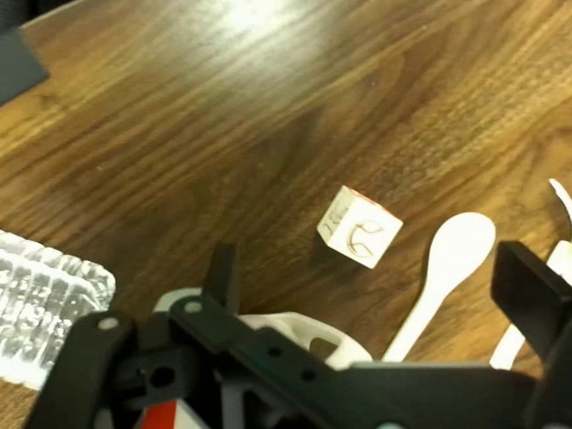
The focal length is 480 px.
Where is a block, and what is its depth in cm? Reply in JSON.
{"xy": [358, 228], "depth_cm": 25.3}
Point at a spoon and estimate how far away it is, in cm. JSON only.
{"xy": [443, 276], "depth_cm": 29.6}
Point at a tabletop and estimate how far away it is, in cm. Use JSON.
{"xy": [171, 124], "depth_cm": 25.2}
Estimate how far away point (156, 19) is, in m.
0.24
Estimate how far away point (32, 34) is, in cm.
23.2
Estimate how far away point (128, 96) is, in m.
0.25
